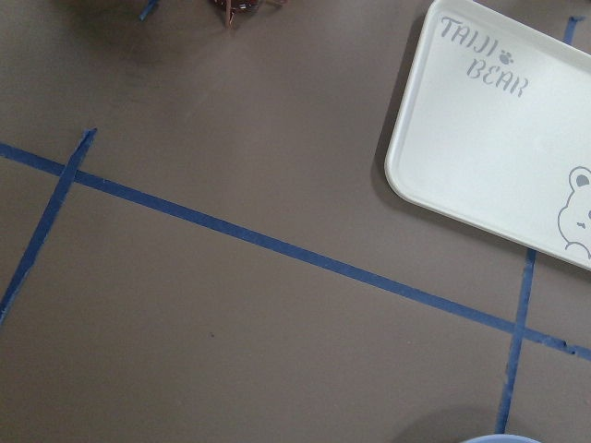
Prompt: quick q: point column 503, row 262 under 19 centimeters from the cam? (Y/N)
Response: N

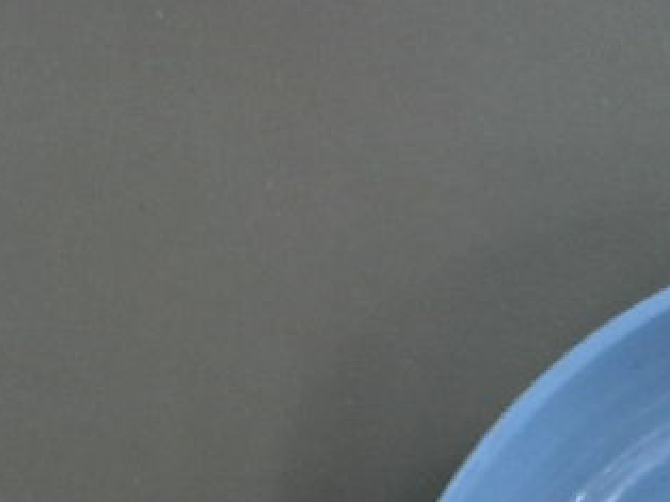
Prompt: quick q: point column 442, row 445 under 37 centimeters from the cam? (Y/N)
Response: Y

